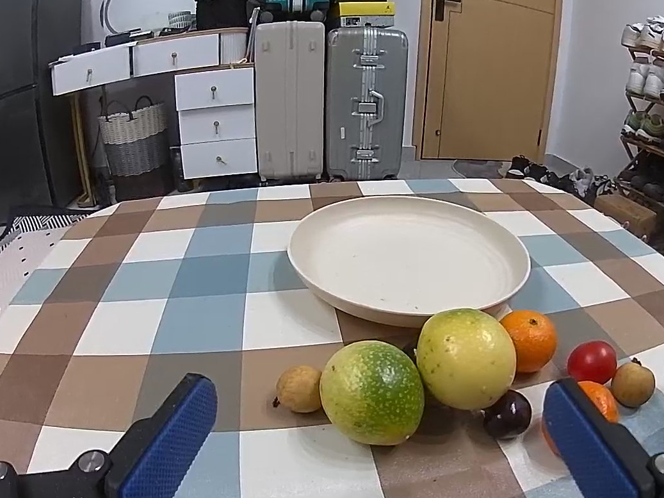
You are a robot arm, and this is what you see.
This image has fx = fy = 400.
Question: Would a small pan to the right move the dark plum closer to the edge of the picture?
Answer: No.

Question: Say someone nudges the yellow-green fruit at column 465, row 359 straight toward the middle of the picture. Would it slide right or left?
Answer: Left.

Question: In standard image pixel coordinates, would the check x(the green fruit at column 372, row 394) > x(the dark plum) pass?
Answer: No.

